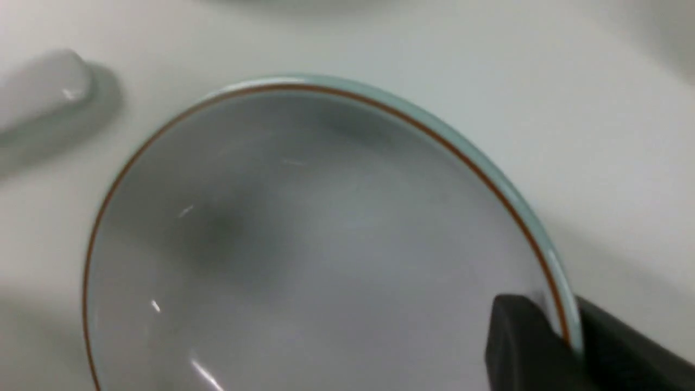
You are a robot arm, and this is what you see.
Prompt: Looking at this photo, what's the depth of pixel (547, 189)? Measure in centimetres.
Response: about 19.1 centimetres

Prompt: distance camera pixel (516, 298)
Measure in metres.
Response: about 0.106 metres

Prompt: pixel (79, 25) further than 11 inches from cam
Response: nope

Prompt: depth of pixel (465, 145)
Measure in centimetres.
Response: about 18.9 centimetres

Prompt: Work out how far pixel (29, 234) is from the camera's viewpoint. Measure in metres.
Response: about 0.198 metres

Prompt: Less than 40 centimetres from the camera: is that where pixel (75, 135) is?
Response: yep

